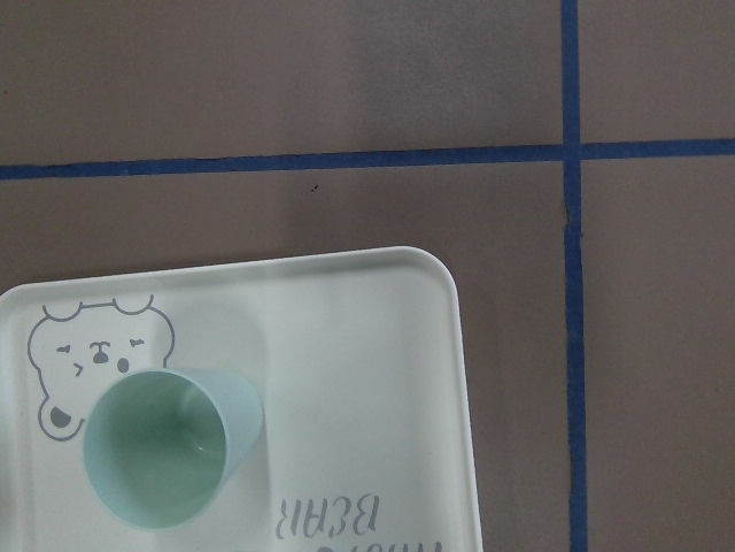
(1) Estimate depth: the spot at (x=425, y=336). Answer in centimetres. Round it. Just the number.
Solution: 32
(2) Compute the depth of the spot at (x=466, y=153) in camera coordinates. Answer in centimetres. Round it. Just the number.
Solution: 33
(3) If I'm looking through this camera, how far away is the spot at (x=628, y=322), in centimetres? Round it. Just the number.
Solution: 31
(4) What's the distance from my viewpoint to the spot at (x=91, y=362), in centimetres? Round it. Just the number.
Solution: 35
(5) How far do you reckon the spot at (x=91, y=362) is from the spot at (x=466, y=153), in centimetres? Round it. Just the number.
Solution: 28
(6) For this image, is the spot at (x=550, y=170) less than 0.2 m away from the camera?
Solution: No.
